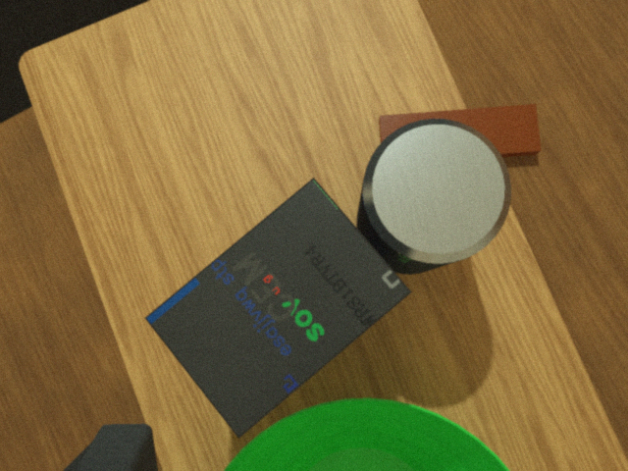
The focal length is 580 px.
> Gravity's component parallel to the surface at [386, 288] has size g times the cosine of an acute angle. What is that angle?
90 degrees.
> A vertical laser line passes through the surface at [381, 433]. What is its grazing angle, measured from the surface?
29 degrees.
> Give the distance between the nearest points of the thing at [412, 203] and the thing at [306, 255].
0.010m.
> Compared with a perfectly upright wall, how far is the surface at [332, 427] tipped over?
29 degrees.
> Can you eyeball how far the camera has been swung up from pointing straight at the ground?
7 degrees.
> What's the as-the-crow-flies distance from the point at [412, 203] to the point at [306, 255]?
0.068m.
